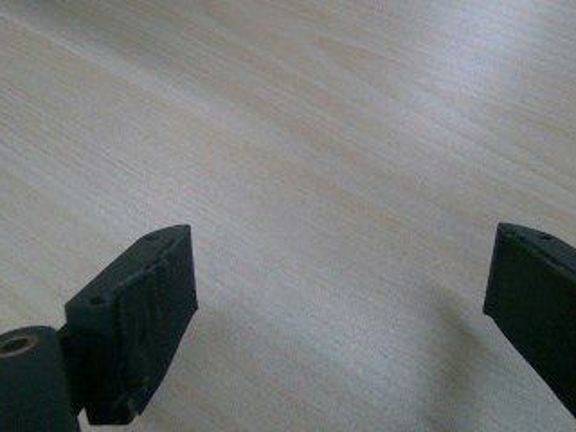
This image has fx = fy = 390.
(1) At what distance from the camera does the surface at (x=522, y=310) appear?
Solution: Approximately 7.7 centimeters
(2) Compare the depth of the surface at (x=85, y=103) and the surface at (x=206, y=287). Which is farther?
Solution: The surface at (x=85, y=103)
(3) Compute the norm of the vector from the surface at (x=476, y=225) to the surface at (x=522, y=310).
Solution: Approximately 5.2 centimeters
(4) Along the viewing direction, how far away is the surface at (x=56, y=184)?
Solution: Approximately 13.6 centimeters
